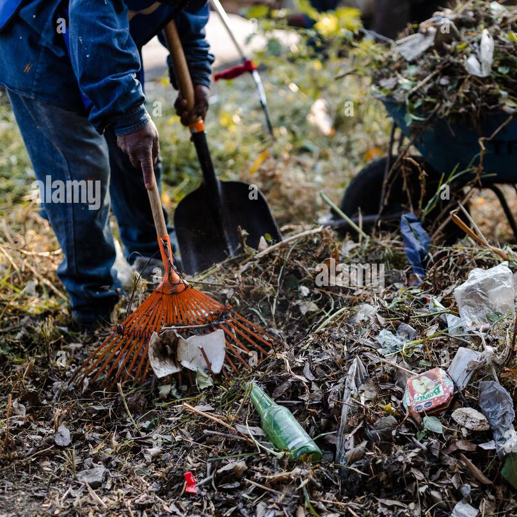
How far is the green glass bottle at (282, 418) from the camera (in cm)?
214.8
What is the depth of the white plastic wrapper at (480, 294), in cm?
247.1
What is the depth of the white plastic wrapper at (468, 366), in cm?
221.3
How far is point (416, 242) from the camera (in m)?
2.967
